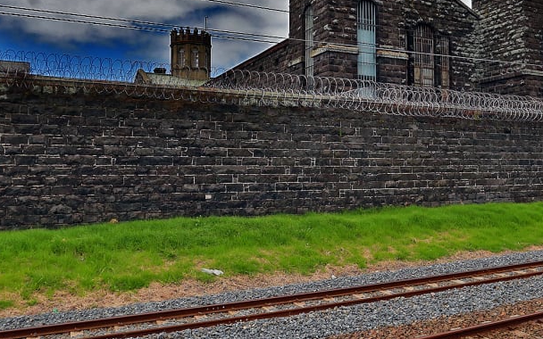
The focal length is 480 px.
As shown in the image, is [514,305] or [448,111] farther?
[448,111]

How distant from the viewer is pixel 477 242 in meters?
12.9

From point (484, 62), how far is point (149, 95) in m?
19.3

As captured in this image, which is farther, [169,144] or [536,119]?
[536,119]

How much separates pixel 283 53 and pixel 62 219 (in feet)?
47.1

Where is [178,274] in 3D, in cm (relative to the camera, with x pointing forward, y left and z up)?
(931, 178, -199)

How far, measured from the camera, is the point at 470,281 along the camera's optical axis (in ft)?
31.2

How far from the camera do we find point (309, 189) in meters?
13.4

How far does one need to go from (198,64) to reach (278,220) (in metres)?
47.2

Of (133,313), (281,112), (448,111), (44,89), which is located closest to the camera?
(133,313)

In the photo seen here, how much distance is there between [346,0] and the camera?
18397 millimetres

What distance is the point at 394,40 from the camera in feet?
63.4

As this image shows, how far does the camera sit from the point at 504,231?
14079 millimetres

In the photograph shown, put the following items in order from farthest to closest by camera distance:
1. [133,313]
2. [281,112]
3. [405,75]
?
[405,75] > [281,112] > [133,313]

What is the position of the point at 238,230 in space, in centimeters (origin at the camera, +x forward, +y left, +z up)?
(1127, 78, -140)

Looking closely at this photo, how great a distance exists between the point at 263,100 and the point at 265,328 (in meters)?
7.12

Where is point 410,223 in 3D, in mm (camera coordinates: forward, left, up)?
(13299, -3761, -1443)

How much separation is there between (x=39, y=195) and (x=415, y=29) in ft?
60.6

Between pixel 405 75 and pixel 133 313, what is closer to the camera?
pixel 133 313

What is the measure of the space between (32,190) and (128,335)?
529cm

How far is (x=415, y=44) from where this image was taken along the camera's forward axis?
2261 cm

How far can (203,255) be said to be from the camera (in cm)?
1015

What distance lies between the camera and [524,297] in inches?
337
